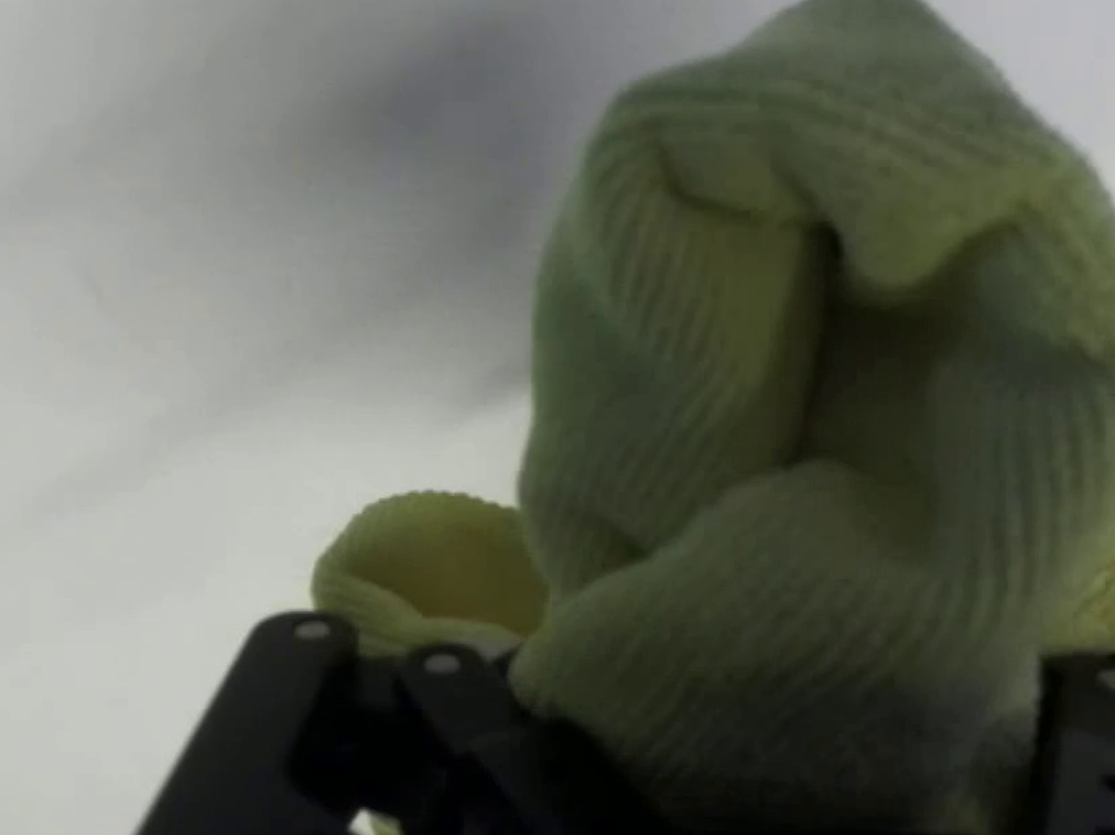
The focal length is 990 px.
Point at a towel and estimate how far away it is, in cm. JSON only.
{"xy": [863, 502], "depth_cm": 8.8}
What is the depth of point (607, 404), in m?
0.099
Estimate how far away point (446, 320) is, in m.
0.273
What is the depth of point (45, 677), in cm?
29.8
